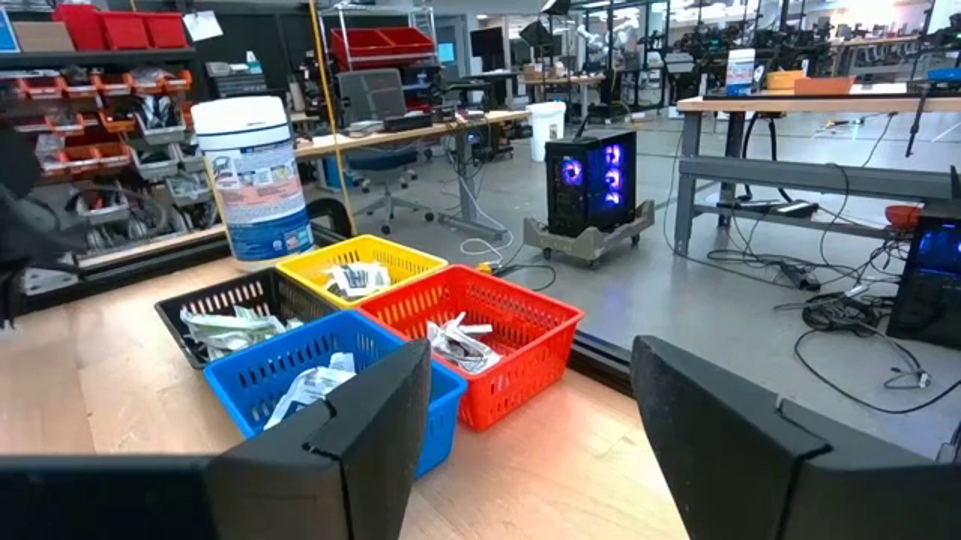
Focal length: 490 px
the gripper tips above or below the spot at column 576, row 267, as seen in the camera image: below
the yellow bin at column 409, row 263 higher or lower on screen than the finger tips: higher
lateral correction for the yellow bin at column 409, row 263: left
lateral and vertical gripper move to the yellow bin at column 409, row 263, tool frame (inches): left 3.5; down 4.6
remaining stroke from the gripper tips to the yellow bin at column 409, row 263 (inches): 15.5
